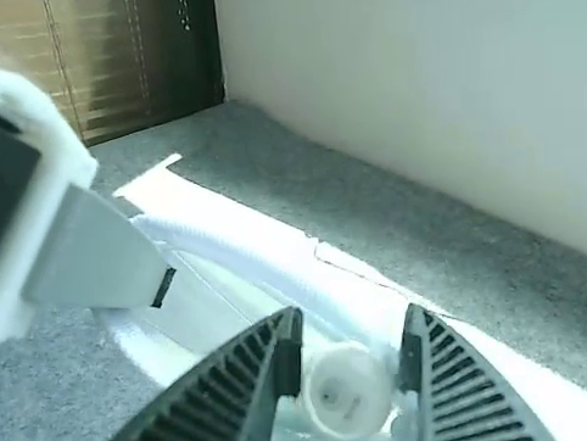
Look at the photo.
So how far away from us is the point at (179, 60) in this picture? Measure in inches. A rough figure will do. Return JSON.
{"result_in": 29}
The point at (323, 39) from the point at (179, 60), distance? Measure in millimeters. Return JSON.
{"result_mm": 227}
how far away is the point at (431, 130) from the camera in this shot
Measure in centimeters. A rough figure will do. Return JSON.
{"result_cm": 53}
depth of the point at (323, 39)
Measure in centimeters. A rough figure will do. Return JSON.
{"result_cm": 59}
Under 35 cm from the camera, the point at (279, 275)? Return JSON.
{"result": true}
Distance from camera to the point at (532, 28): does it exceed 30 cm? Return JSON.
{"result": true}
